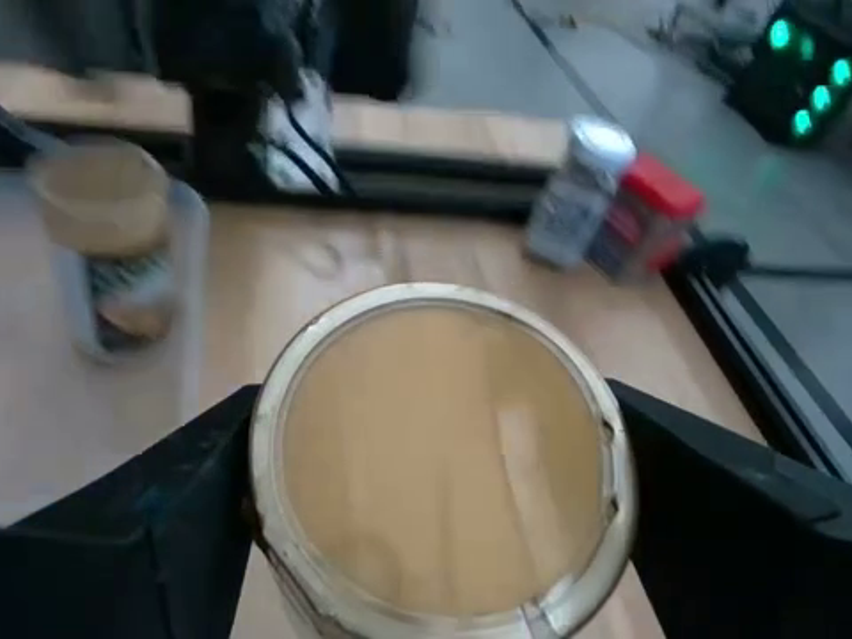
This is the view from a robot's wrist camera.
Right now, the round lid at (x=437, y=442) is 2.0 centimeters from the gripper tips.
